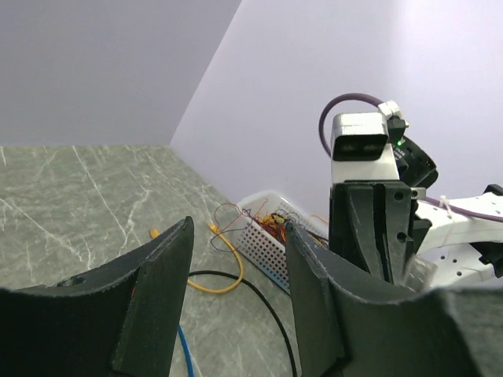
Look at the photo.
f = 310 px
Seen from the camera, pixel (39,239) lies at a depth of 47.7cm.
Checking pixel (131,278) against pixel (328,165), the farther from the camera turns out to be pixel (328,165).
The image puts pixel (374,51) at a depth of 76.3cm.
